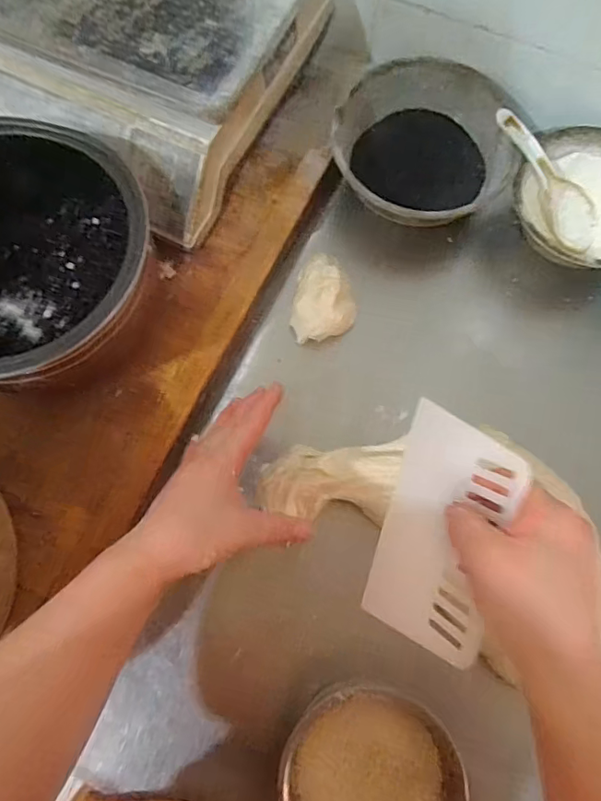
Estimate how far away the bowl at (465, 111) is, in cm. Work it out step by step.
Endpoints: (332, 122), (530, 122)
Actual size ≈ 23.2 cm
Apparent size = 530 − 332 = 198 px
Focal length ≈ 520 px
Distance = focal length × actual size ÷ apparent size = 520 × 23.2 ÷ 198 = 60.9 cm
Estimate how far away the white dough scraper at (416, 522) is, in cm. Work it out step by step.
Endpoints: (478, 429), (412, 641)
Actual size ≈ 16.0 cm
Apparent size = √((478 − 412)² + (641 − 429)²) = 222 px
Distance = focal length × actual size ÷ apparent size = 520 × 16.0 ÷ 222 = 37.5 cm
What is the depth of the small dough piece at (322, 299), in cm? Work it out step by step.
Endpoints: (322, 254), (322, 342)
Actual size ≈ 9.6 cm
Apparent size = 342 − 254 = 88 px
Distance = focal length × actual size ÷ apparent size = 520 × 9.6 ÷ 88 = 56.7 cm
